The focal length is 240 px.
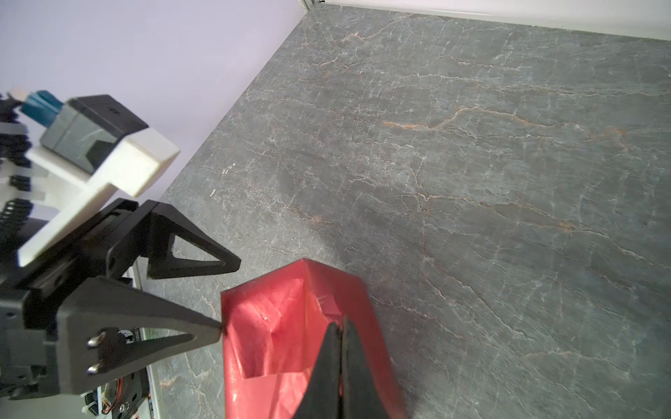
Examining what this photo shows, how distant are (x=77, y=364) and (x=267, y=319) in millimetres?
100

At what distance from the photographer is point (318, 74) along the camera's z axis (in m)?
0.47

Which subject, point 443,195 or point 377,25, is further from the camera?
point 377,25

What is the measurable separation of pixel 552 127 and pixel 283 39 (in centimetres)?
59.7

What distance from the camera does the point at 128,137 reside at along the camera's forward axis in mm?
123

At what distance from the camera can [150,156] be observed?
0.419 ft

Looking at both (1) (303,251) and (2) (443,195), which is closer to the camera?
(2) (443,195)

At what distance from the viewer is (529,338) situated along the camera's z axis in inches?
7.82

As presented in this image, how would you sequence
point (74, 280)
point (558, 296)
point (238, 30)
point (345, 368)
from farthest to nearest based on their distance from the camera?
1. point (238, 30)
2. point (558, 296)
3. point (74, 280)
4. point (345, 368)

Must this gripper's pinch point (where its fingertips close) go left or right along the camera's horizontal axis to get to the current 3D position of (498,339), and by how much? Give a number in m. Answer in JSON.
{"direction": "right", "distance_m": 0.141}

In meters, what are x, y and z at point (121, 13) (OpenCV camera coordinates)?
(-0.400, -0.322, 0.430)

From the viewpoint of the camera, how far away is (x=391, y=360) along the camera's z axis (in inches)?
9.31

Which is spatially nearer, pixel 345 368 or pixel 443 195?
pixel 345 368

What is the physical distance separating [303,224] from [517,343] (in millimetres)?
266

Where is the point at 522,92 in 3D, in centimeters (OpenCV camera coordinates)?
(21.6, -12.1, 27.7)

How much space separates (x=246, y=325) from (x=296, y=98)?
42.1cm

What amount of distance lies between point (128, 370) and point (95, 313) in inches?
2.01

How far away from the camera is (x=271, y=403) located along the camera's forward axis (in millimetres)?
125

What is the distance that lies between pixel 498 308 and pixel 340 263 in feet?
0.55

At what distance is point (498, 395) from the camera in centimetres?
19.5

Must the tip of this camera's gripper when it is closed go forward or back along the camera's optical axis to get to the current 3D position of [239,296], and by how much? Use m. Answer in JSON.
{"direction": "forward", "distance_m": 0.076}

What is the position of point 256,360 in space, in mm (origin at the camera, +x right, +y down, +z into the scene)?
(-49, 88, 139)

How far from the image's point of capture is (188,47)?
1.660 ft

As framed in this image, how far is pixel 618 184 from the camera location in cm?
20.9

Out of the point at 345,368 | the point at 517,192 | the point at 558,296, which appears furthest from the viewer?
the point at 517,192

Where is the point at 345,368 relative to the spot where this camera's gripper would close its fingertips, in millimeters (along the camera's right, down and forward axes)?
(3, -5, -26)

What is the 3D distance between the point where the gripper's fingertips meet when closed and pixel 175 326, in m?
0.12
